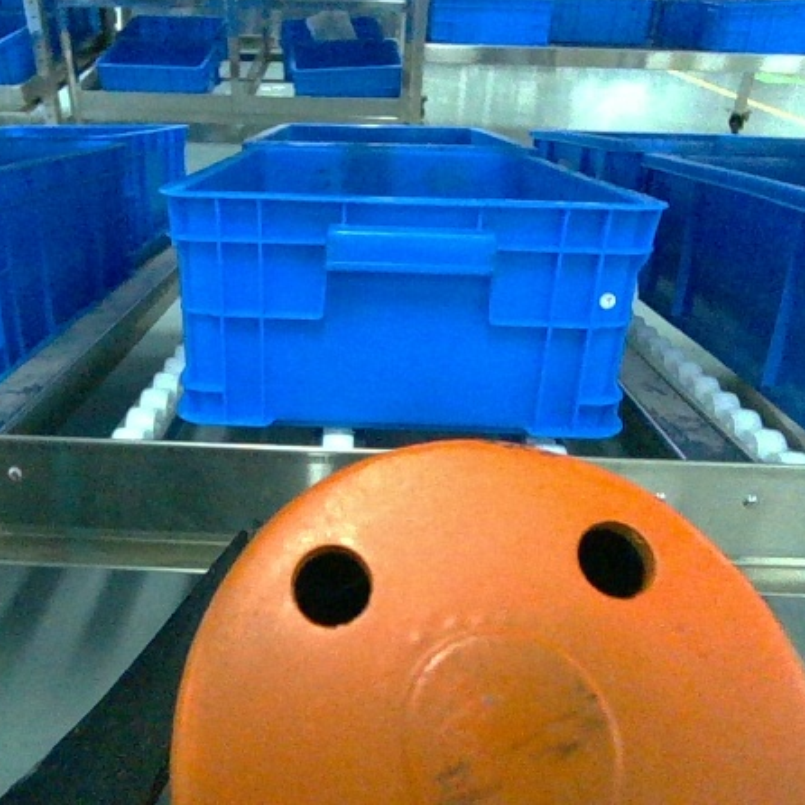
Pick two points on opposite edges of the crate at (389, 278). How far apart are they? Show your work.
True size ~ 28.5 cm
Opposite edges: (182, 272), (636, 287)
Size in pixels = sqrt((636 - 182)**2 + (287 - 272)**2) = 454 px
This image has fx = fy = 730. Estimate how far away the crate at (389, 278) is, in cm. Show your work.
Depth = focal length * true size / size in pixels = 730 * 28.5 / 454 = 45.8 cm
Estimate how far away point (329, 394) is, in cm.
48.8
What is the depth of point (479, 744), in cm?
6.5
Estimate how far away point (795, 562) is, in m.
0.47
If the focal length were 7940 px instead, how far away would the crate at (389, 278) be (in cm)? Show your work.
Depth = focal length * true size / size in pixels = 7940 * 28.5 / 454 = 498.4 cm
